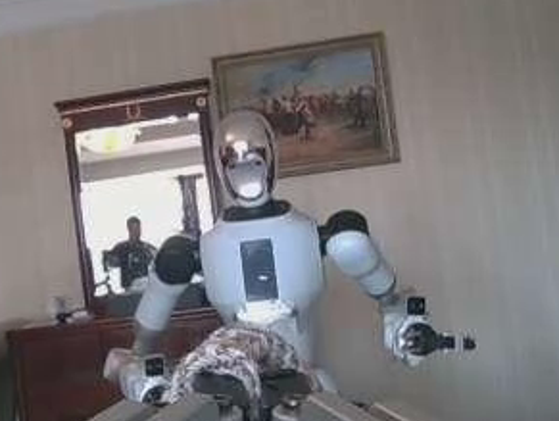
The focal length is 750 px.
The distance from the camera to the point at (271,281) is 172.0 centimetres.
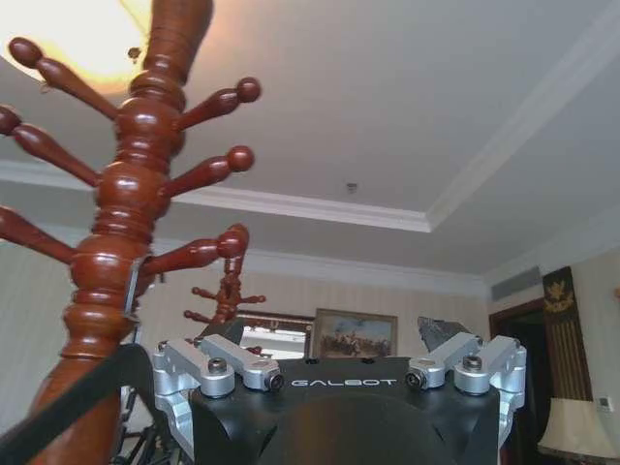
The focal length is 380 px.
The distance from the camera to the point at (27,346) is 331.8 centimetres.
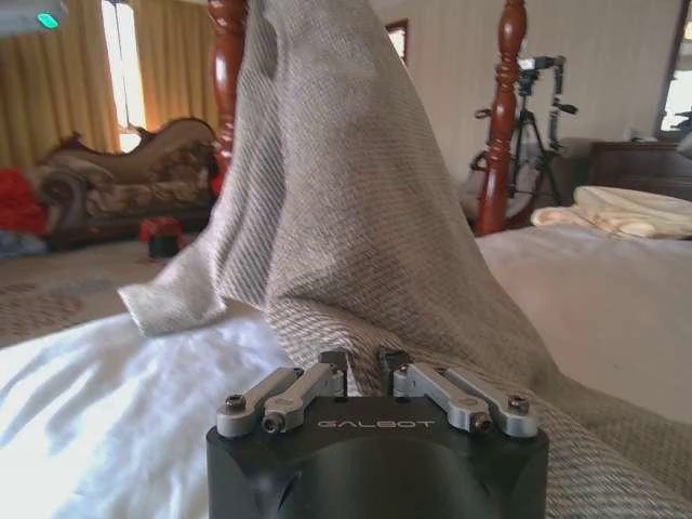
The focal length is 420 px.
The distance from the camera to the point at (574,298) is 62.7 centimetres.
